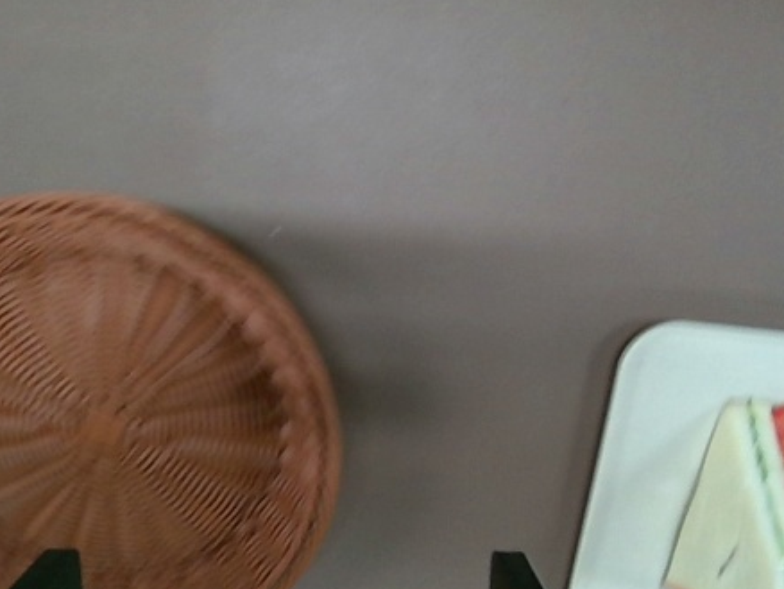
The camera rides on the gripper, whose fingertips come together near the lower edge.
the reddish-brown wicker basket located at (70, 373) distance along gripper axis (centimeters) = 26.9
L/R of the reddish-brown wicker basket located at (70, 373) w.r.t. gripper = left
